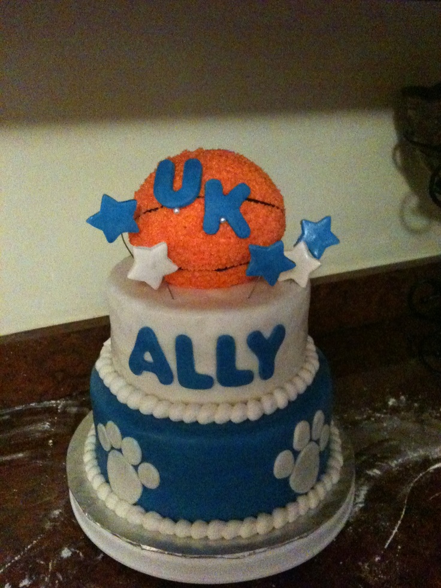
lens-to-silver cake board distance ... 78.4 centimetres
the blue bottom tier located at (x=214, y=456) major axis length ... 24.6 centimetres
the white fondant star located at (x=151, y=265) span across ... 4.5 centimetres
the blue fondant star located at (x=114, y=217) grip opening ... 4.9 centimetres
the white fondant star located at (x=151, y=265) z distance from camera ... 77.1 centimetres
